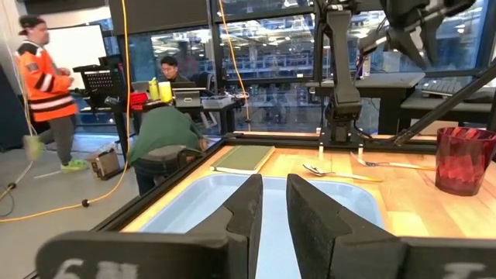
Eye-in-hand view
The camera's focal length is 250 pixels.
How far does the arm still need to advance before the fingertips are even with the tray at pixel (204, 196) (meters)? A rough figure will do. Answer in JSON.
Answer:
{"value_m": 0.34}
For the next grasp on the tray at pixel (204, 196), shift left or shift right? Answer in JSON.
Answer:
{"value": "left"}
